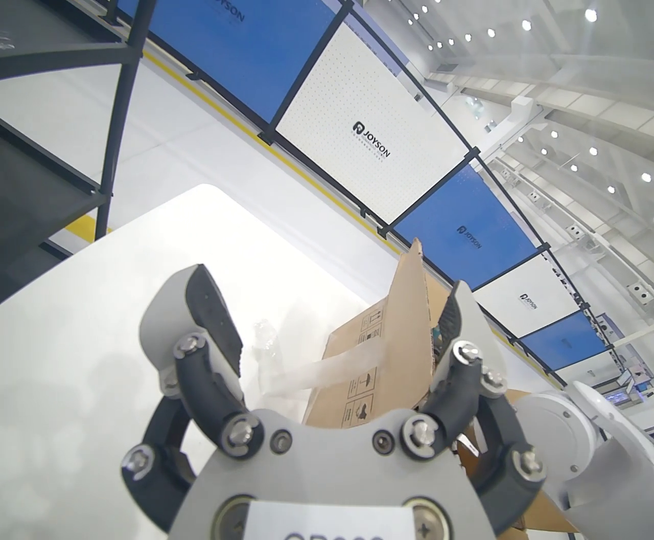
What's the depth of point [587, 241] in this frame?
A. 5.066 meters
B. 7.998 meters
A
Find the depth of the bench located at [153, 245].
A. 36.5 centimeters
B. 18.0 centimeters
A
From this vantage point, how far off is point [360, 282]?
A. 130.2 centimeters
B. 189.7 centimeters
B
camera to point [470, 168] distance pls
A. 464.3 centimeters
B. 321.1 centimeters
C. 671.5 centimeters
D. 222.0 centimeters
D
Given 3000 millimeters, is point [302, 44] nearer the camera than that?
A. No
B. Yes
B
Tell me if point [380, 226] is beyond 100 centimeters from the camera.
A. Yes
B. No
A
